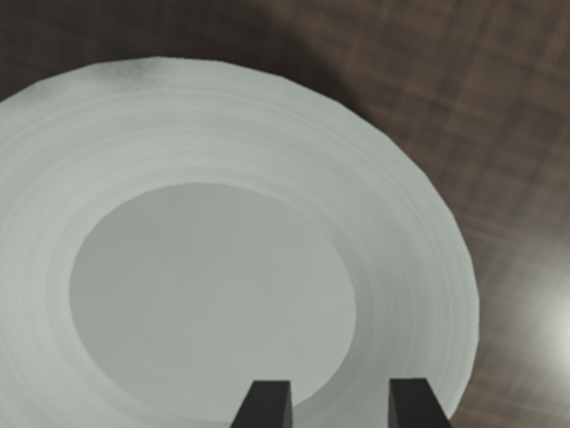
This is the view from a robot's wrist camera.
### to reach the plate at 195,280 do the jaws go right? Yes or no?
No

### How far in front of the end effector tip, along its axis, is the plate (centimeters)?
6.5 centimetres

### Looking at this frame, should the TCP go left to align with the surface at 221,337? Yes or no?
Yes

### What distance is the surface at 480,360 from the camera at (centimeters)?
17.2 centimetres

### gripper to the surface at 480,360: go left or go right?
Right

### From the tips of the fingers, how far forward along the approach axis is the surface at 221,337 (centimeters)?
6.5 centimetres

